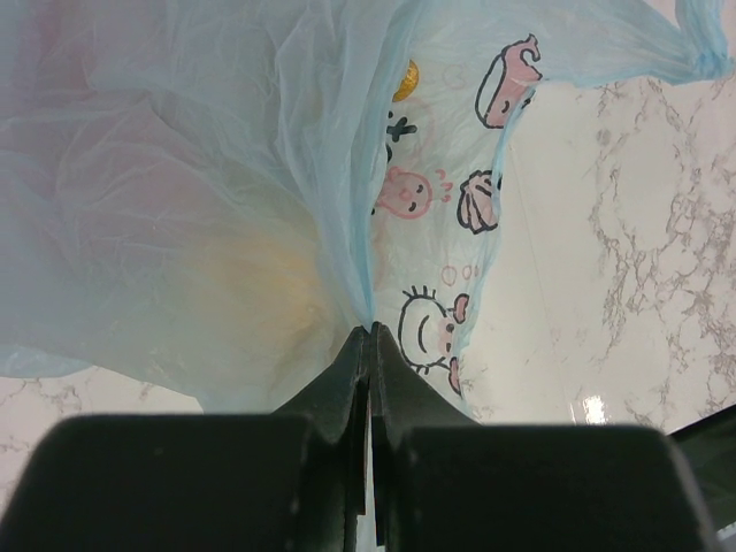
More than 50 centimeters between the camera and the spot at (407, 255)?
No
